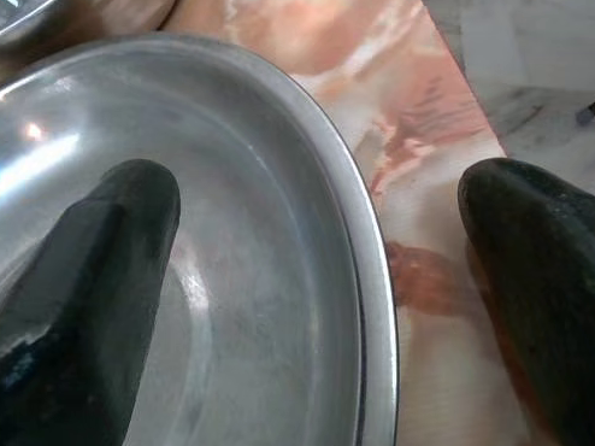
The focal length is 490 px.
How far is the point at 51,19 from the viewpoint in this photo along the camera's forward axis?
0.154 m

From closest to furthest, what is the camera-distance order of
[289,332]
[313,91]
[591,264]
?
[591,264], [289,332], [313,91]

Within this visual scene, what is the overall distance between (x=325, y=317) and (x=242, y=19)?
130 mm

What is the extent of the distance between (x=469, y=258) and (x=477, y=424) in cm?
3.3

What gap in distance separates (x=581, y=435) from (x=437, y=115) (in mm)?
84

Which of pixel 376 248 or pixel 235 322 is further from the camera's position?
pixel 235 322

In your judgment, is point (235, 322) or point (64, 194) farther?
point (64, 194)

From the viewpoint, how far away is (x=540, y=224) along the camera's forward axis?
7.3 centimetres

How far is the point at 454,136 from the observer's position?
0.124 metres

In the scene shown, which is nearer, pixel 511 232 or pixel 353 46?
pixel 511 232

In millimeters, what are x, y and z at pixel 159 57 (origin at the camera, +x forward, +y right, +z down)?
(135, -39, -47)

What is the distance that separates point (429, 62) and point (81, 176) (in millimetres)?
116

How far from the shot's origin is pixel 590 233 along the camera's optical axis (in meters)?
0.067

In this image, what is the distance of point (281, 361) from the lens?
0.107m

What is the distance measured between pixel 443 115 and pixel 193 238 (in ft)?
0.247

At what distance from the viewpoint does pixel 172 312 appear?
128 millimetres

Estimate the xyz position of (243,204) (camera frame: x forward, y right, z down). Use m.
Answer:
(0.126, -0.014, -0.005)

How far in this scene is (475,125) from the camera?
0.400 ft

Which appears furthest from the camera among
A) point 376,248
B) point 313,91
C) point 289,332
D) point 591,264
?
point 313,91

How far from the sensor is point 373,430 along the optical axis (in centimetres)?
7.3

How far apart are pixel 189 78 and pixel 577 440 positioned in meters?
0.116

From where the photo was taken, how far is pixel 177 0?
0.664 feet

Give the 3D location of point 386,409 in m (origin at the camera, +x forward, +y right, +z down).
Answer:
(0.073, 0.013, 0.027)
